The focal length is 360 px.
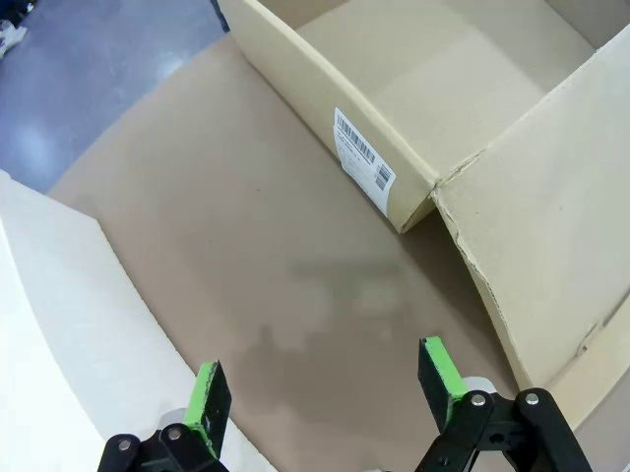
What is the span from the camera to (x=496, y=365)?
0.793 ft

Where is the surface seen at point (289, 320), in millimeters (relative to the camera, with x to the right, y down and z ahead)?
(-20, 59, 264)

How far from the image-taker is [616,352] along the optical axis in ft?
0.699

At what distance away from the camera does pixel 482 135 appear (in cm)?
26.8

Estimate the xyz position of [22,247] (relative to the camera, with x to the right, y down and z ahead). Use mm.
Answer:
(-170, 3, 157)

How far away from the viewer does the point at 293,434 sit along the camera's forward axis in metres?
0.251

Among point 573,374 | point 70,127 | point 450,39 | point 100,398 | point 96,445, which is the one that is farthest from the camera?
point 70,127

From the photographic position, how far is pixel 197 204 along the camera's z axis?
11.25 inches

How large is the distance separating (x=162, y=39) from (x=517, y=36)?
171.1 cm

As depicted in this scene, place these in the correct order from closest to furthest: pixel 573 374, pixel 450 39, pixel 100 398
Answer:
1. pixel 100 398
2. pixel 573 374
3. pixel 450 39

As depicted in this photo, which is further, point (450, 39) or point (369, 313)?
point (450, 39)

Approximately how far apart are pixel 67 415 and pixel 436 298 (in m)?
0.248

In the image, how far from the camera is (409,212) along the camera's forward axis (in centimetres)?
19.9

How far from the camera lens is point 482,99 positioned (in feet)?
0.890

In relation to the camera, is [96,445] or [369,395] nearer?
[96,445]

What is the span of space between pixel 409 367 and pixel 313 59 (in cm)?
21.6

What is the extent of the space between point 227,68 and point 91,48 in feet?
6.385

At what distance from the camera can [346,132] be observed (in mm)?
194

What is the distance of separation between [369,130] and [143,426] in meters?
0.190

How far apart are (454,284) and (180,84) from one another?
0.994 ft

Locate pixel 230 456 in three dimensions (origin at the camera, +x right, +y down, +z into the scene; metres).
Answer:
(-0.058, 0.145, 0.207)

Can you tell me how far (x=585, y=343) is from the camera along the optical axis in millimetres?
233

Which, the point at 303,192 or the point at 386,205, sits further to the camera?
the point at 303,192
